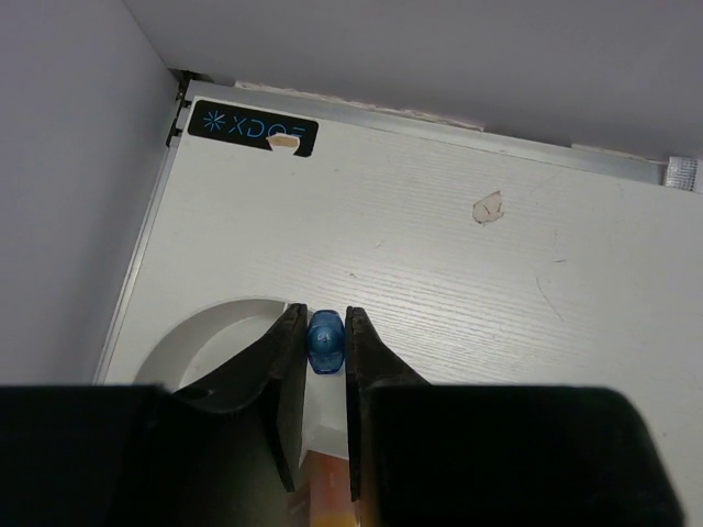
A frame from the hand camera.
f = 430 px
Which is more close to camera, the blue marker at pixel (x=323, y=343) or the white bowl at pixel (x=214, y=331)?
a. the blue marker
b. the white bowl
a.
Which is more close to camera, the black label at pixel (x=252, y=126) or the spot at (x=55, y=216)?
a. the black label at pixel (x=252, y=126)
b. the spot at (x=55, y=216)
b.
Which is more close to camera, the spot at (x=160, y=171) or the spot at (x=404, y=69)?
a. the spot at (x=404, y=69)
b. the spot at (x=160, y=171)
a.
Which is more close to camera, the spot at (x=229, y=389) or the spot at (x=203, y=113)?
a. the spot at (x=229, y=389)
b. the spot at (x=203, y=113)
a.
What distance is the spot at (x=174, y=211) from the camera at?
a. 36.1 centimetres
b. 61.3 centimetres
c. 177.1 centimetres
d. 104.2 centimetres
a.
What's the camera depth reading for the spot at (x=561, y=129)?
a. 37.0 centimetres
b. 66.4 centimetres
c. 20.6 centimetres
a.
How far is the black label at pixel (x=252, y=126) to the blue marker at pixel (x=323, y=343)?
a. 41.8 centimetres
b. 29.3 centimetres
b.
